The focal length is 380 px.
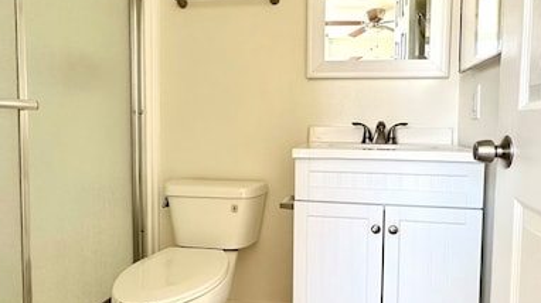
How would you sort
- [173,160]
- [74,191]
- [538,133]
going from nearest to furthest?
[538,133], [74,191], [173,160]

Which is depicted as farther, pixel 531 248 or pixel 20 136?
pixel 20 136

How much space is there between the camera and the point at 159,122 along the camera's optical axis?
1.84 m

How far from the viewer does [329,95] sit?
1656 mm

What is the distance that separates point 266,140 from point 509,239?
1.20 m

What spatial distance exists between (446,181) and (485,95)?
1.08ft

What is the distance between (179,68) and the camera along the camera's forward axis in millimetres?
1803

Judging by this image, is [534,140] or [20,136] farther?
[20,136]

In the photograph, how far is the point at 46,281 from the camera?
1.37 meters

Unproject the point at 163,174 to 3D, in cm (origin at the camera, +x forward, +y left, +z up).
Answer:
(185, 50, -11)

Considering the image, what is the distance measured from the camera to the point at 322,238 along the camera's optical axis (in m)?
1.24

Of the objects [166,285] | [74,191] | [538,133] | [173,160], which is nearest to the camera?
[538,133]

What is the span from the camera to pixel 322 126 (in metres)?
1.66

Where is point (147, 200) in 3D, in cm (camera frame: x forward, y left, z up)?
(184, 57, -23)

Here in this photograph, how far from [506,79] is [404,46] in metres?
0.98

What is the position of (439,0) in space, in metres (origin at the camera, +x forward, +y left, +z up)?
(1.50, -0.69, 0.61)

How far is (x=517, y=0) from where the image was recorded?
1.97 feet

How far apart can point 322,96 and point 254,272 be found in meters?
0.87

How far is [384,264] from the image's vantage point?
120 centimetres

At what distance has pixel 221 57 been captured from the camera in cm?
175

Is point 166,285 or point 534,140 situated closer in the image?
point 534,140

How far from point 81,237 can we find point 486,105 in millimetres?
1537

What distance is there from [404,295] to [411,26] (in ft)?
3.47
